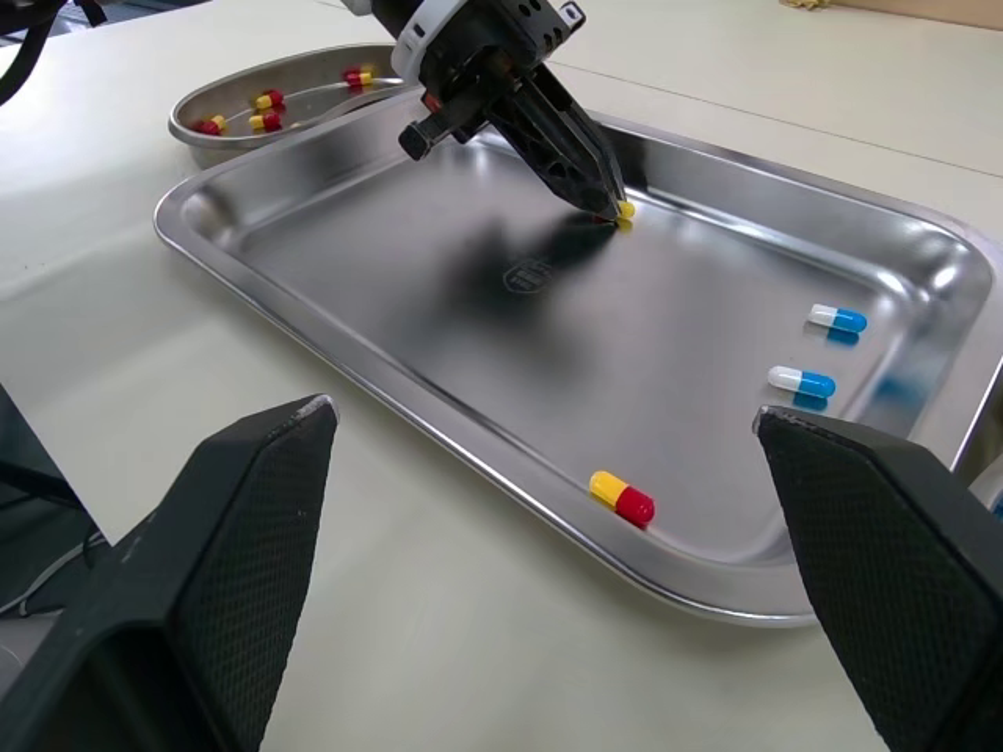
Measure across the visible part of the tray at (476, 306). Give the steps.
Physical span ≈ 30.0 cm
Opposite edges: (158, 207), (958, 457)
Span in the image = sqrt((958 - 158)^2 + (457 - 207)^2) = 838 px
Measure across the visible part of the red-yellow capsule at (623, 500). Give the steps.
Physical span ≈ 2.0 cm
Opposite edges: (591, 480), (653, 518)
Span in the image = sqrt((653 - 591)^2 + (518 - 480)^2) = 73 px
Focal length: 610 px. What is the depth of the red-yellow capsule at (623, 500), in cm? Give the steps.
Distance from the camera = focal length * physical span / span in the image = 610 * 2.0 / 73 = 16.7 cm
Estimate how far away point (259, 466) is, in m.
0.07
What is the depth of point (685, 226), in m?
0.29
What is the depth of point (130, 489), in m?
0.19
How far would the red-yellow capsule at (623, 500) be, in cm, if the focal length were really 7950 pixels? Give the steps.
Distance from the camera = focal length * physical span / span in the image = 7950 * 2.0 / 73 = 217.8 cm
